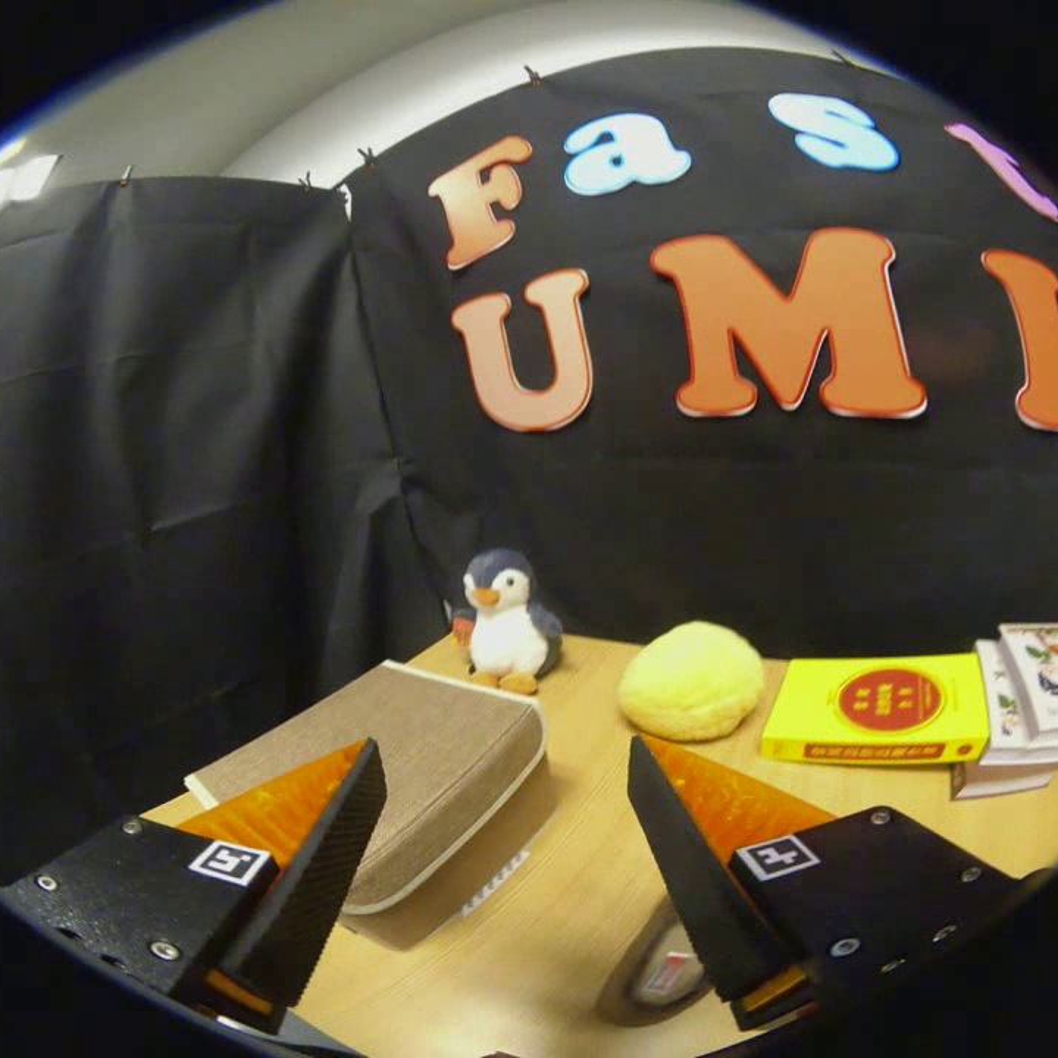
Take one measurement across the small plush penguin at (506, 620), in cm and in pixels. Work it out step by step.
True size ≈ 12.4 cm
Opposite edges: (471, 624), (555, 616)
Size in the image = sqrt((555 - 471)^2 + (624 - 616)^2) = 84 px
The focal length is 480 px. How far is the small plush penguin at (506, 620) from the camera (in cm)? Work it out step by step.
Depth = focal length * true size / size in the image = 480 * 12.4 / 84 = 70.9 cm
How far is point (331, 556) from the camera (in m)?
1.041
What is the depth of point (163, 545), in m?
0.747
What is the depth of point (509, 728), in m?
0.358
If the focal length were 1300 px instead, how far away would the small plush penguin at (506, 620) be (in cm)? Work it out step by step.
Depth = focal length * true size / size in the image = 1300 * 12.4 / 84 = 191.9 cm
